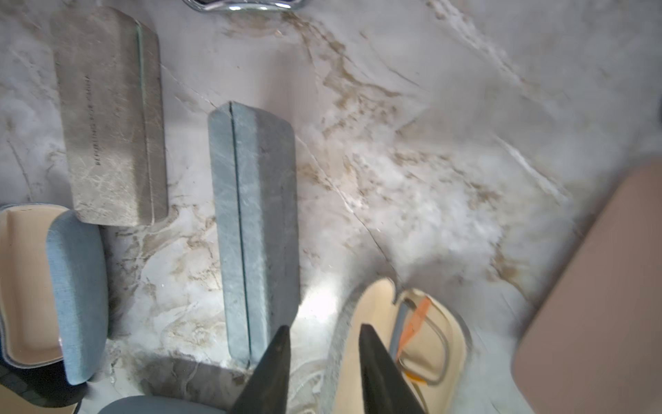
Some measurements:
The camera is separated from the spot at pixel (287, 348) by 0.09 m.
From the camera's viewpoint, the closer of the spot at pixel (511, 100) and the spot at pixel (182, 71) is the spot at pixel (511, 100).
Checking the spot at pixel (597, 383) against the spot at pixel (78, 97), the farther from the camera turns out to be the spot at pixel (78, 97).
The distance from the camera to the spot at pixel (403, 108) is 0.18 m.
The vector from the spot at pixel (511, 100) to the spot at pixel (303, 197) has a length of 0.17 m.
